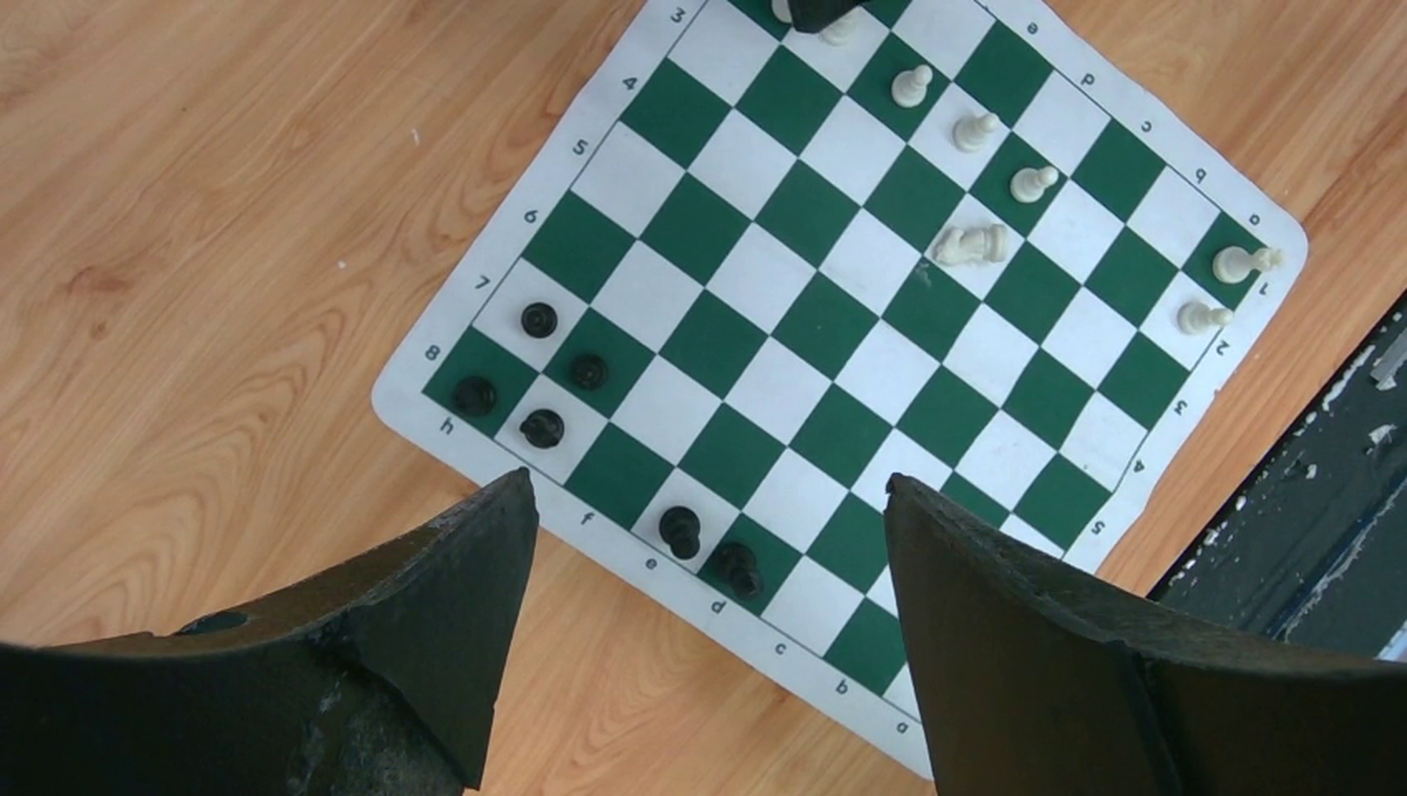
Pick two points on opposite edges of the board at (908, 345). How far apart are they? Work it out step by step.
Real size ≈ 33.5 cm
Edge pixels: (565, 114), (1143, 503)
Apparent size = √((1143 − 565)² + (503 − 114)²) = 697 px
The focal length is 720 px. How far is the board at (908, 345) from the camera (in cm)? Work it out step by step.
Distance = focal length × real size ÷ apparent size = 720 × 33.5 ÷ 697 = 34.6 cm
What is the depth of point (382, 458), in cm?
31.7
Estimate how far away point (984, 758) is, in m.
0.096
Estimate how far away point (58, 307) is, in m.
0.298
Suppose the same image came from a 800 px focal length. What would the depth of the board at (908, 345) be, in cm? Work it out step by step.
Distance = focal length × real size ÷ apparent size = 800 × 33.5 ÷ 697 = 38.5 cm
